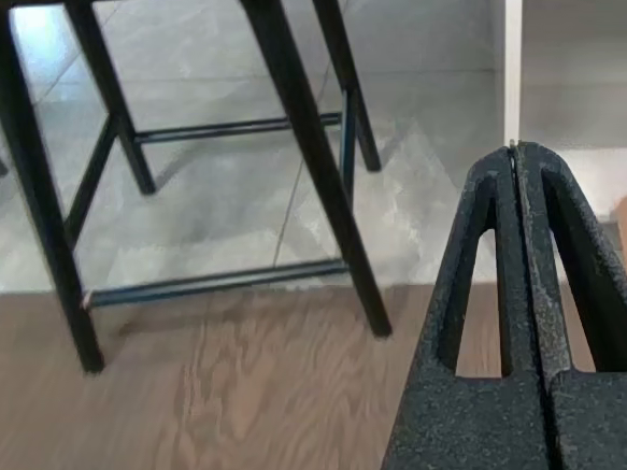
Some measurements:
By how much does the camera's distance to pixel [232, 30] exceed its distance to pixel [284, 258] in inches? A rough figure will do. Say it as you would aloud.

twenty-four inches

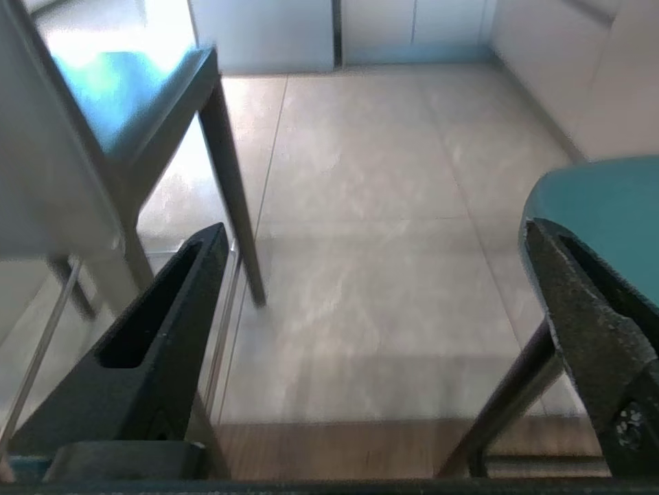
By how much does the camera's distance to pixel [493, 277] exceed its distance to pixel [324, 414] in inches? A rough figure will do. Say it as you would aloud.

ten inches

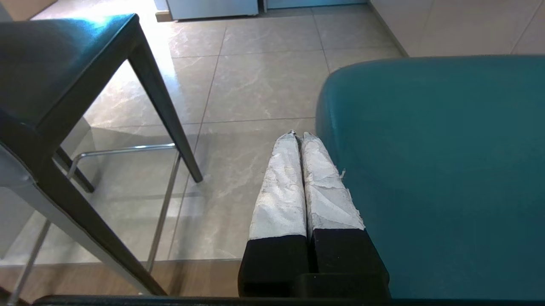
By how much does the camera's distance to pixel [190, 26] exceed its distance to pixel [10, 284] in inches? A rough figure will do. Say it as you would aloud.

forty-five inches

